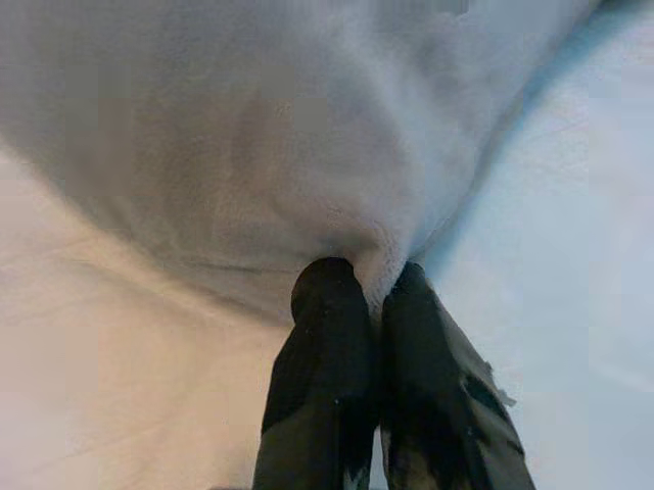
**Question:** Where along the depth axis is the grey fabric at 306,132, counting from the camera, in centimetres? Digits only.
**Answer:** 8

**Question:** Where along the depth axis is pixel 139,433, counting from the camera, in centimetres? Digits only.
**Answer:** 16

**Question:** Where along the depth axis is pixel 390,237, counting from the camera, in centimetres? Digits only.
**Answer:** 7

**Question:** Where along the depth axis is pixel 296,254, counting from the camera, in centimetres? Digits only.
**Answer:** 9

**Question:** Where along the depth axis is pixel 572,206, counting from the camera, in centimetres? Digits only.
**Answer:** 19

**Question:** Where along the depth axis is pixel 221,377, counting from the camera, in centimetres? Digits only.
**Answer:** 16

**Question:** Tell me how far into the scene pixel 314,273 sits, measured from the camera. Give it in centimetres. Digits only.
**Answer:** 8

